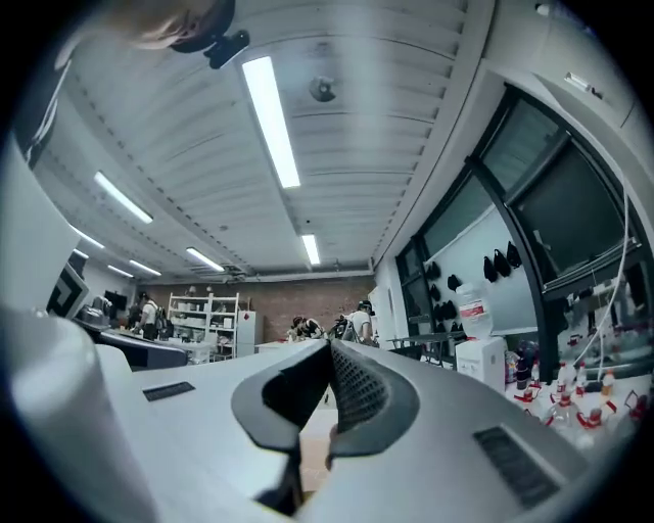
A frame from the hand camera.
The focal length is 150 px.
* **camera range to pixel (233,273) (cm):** 552
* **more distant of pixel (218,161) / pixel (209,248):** pixel (209,248)
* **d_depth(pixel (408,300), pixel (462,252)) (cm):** 209
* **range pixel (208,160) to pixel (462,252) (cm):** 427
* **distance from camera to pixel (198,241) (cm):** 341
